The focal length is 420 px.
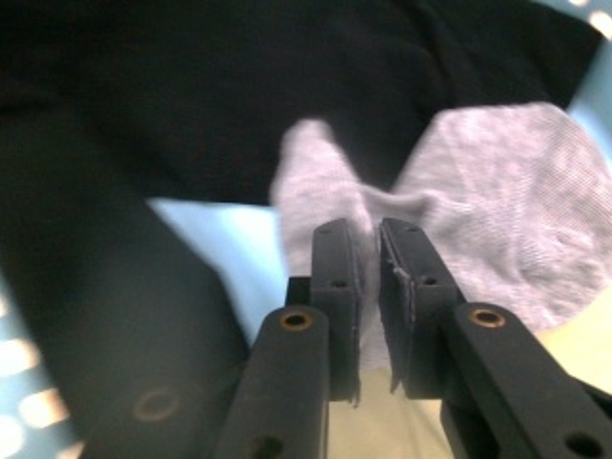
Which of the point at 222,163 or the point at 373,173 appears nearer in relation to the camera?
the point at 373,173

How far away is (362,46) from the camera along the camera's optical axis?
0.139 m

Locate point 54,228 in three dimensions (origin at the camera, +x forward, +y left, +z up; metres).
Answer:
(0.128, 0.075, 0.000)

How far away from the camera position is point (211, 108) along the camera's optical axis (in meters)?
0.148

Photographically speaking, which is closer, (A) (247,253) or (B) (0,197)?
(B) (0,197)

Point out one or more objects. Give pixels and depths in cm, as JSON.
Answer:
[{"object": "light grey sock", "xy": [507, 209], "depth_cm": 11.8}]

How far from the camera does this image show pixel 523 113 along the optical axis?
12.5 centimetres

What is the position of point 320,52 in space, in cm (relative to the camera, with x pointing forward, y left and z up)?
(14.2, -0.5, 6.1)

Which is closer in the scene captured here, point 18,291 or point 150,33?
point 18,291

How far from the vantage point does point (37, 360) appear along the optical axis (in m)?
0.108

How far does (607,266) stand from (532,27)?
0.272 feet

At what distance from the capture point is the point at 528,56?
13.6cm

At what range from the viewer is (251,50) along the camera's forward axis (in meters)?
0.145

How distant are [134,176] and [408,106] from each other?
0.097m

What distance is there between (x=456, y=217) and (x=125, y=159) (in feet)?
0.366

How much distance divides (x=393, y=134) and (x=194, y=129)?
7.0 cm

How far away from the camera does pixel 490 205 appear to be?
11.6 centimetres

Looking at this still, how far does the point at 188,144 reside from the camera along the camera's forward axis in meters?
0.149
